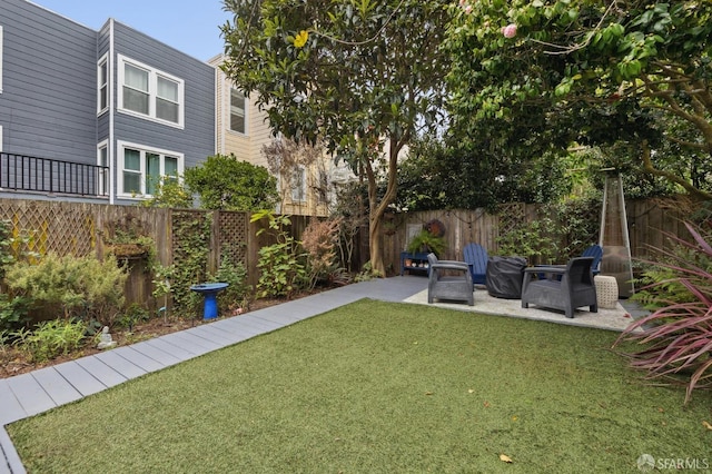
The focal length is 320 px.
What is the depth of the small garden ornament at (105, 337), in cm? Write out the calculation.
Edges: (106, 326), (106, 349)
Real size ≈ 24.8 cm
Size in the image = 349 - 326 = 23 px
Depth = focal length × real size / size in the image = 320 × 24.8 / 23 = 345.0 cm
